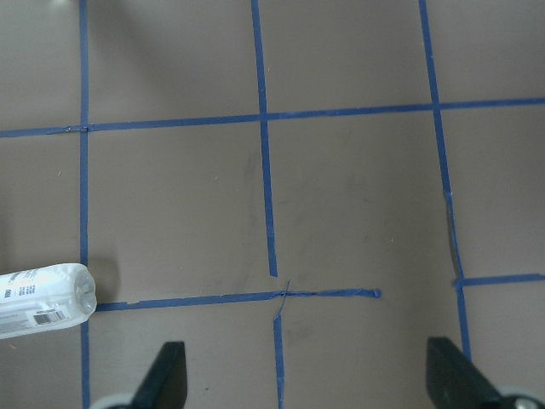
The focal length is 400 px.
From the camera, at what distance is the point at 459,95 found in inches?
21.22

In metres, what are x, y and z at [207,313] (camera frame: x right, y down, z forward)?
(-0.084, 0.136, 0.504)

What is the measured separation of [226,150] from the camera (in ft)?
1.733

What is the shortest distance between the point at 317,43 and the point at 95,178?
35.2cm

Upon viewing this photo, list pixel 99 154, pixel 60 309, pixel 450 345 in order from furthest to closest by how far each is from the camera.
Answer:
pixel 99 154 → pixel 60 309 → pixel 450 345

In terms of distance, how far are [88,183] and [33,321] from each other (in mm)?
180

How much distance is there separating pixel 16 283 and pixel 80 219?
0.106 metres

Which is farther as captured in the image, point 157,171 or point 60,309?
point 157,171

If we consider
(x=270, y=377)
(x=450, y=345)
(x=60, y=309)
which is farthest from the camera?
(x=270, y=377)

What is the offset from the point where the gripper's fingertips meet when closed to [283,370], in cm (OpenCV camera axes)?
(0.0, 14.8, 33.6)

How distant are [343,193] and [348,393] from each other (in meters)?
0.252

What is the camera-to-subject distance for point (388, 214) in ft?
1.705

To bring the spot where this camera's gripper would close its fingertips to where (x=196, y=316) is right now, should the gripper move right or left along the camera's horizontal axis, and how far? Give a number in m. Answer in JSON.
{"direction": "left", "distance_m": 0.111}

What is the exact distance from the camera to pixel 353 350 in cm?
49.9

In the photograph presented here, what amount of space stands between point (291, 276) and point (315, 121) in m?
0.209

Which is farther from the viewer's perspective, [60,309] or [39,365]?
[39,365]

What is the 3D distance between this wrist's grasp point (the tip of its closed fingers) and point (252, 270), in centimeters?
35.3

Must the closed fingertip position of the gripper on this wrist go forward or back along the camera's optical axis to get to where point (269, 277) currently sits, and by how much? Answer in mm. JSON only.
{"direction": "forward", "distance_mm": 349}

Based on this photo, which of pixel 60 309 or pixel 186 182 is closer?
pixel 60 309

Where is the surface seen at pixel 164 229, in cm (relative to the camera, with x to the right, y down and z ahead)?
(-14.2, 3.1, 51.6)

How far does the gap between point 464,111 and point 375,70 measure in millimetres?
133

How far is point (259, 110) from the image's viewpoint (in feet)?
1.756

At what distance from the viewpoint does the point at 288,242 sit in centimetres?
51.5

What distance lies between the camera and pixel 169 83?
539 millimetres

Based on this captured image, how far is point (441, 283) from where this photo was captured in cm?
51.0

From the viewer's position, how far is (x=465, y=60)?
0.545 m

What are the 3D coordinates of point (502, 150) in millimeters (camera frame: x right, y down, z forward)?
(308, -75, 530)
